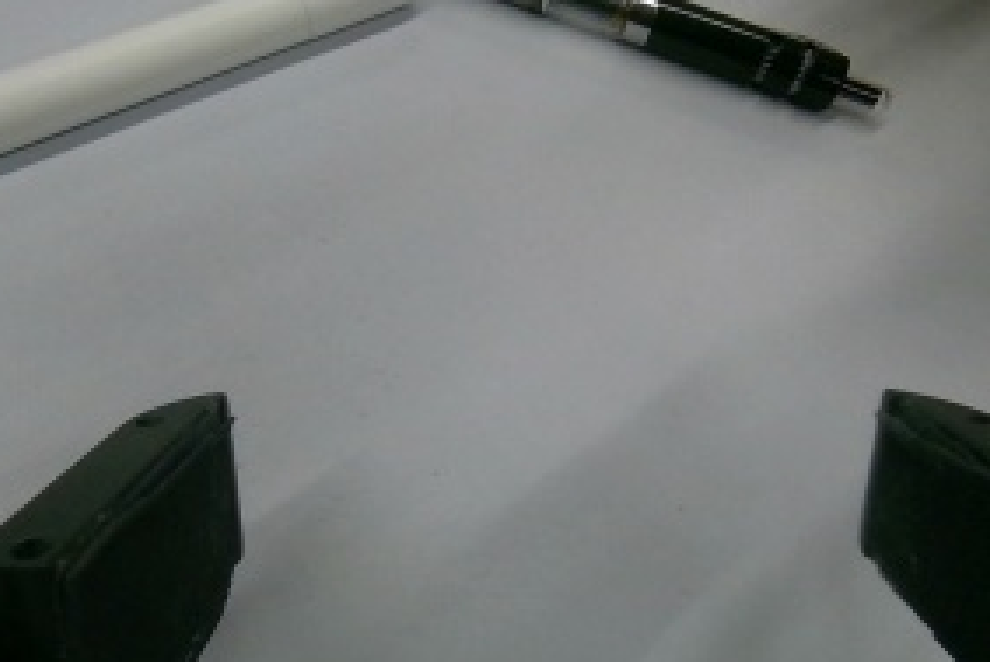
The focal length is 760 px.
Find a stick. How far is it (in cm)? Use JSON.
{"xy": [61, 85], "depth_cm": 14.2}
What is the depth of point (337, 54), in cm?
16.6
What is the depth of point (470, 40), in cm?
17.2
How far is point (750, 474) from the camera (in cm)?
13.1
